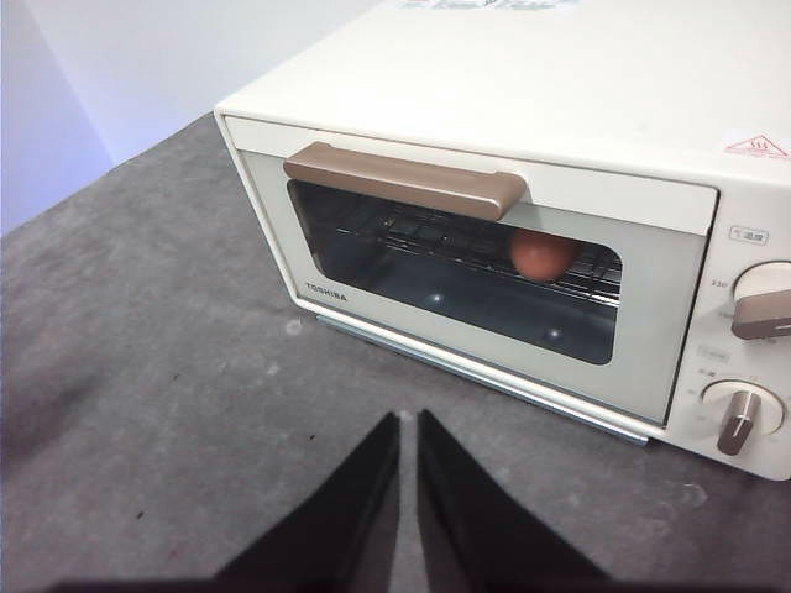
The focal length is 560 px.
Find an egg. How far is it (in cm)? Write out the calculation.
Position in the image: (541, 256)
Endpoints: (511, 250), (573, 263)
Size in the image = sqrt((573 - 511)^2 + (263 - 250)^2) = 63 px
True size: about 3.9 cm
Distance from the camera = focal length * true size / size in the image = 560 * 3.9 / 63 = 34.7 cm
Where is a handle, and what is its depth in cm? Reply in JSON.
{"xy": [473, 194], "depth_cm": 25.3}
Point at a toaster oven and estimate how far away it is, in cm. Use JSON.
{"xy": [440, 136], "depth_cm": 27.5}
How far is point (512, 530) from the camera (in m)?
0.07
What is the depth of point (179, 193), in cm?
70.5
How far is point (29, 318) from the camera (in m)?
0.56
